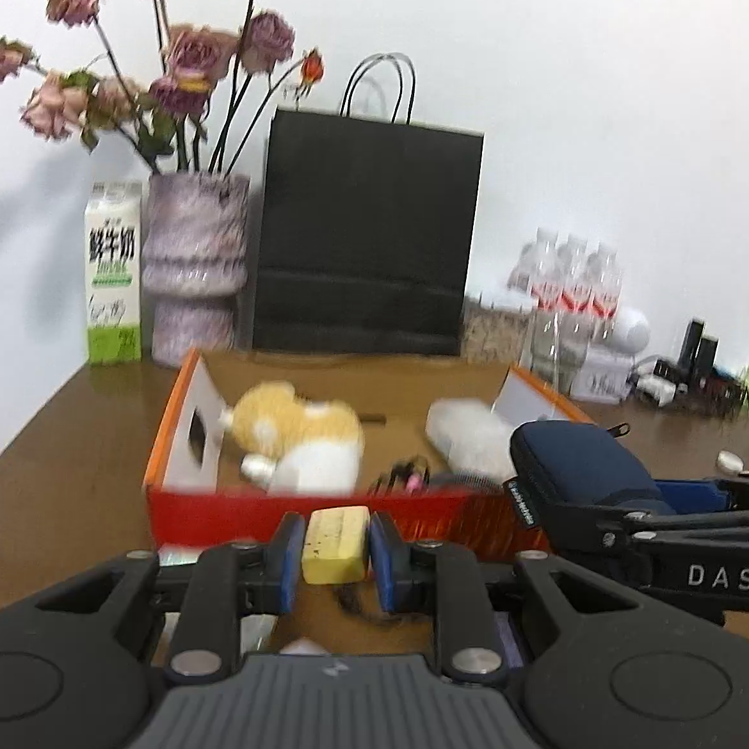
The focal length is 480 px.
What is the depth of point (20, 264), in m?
0.609
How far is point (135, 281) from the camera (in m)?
0.558
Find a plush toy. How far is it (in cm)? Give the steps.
Position in the image: (301, 446)
Opposite edges: (231, 435), (363, 441)
Apparent size = √((363 − 231)² + (441 − 435)²) = 132 px
Physical size ≈ 10.1 cm
Distance = focal length × physical size ÷ apparent size = 480 × 10.1 ÷ 132 = 36.7 cm
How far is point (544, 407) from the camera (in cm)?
43.1
